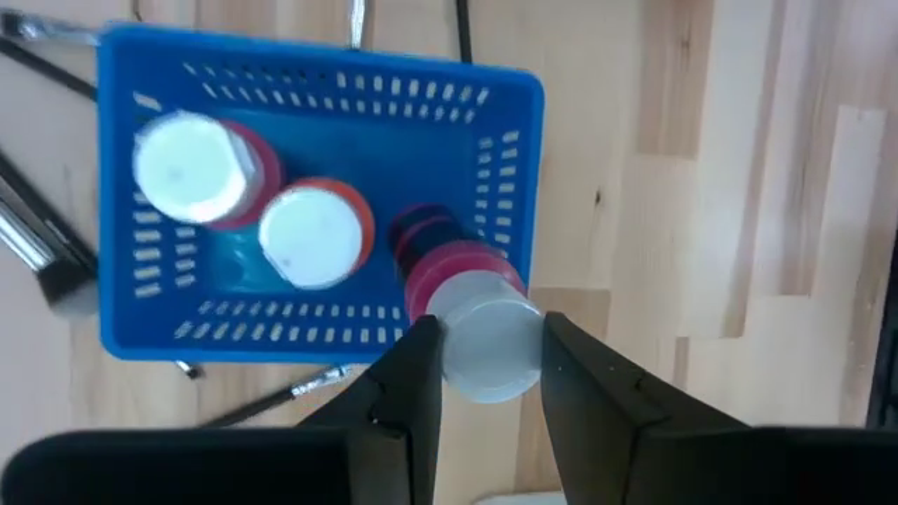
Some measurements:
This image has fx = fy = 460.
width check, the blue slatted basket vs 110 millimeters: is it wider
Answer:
yes
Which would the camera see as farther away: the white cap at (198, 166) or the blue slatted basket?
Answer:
the blue slatted basket
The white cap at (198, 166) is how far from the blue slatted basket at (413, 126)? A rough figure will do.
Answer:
122 millimeters
